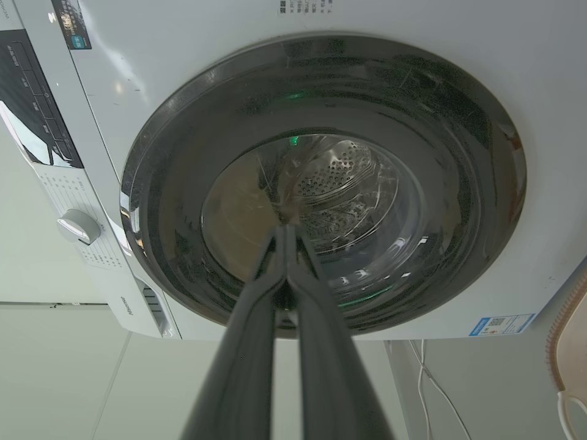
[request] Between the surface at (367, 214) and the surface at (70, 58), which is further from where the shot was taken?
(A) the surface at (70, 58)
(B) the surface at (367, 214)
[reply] (B) the surface at (367, 214)
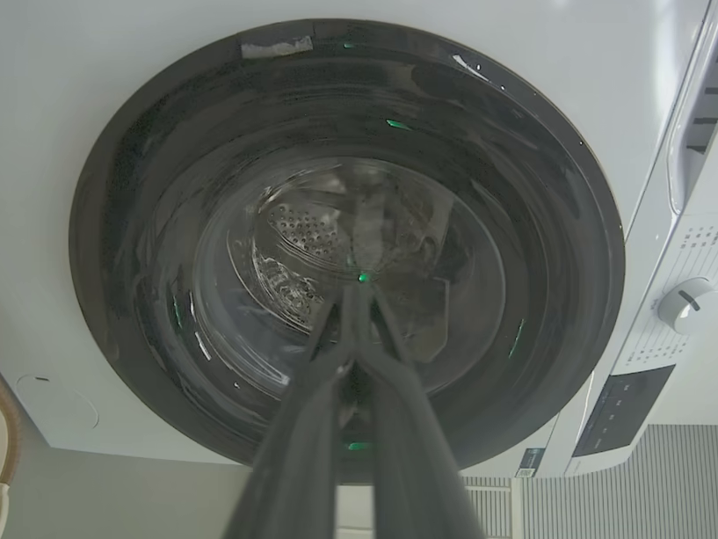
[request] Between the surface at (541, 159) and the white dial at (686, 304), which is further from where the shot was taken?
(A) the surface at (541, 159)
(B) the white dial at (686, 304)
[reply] (B) the white dial at (686, 304)
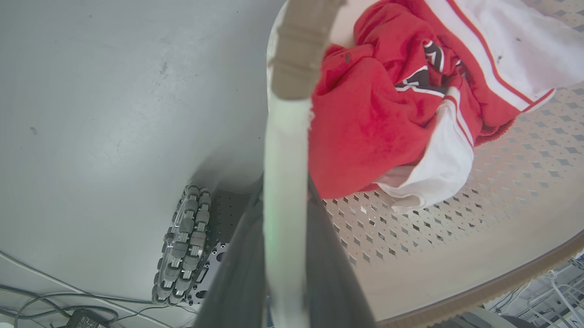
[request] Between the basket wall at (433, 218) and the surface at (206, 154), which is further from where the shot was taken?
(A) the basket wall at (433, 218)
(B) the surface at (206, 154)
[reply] (B) the surface at (206, 154)
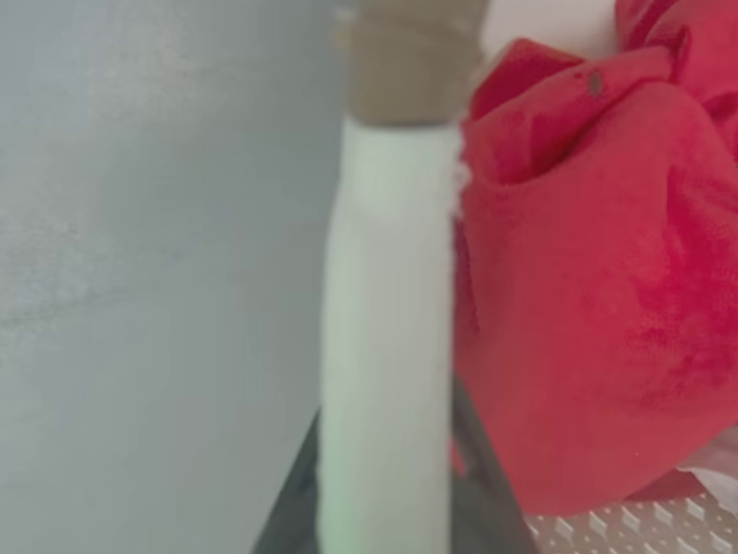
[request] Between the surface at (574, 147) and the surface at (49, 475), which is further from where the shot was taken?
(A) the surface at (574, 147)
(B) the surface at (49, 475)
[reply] (B) the surface at (49, 475)
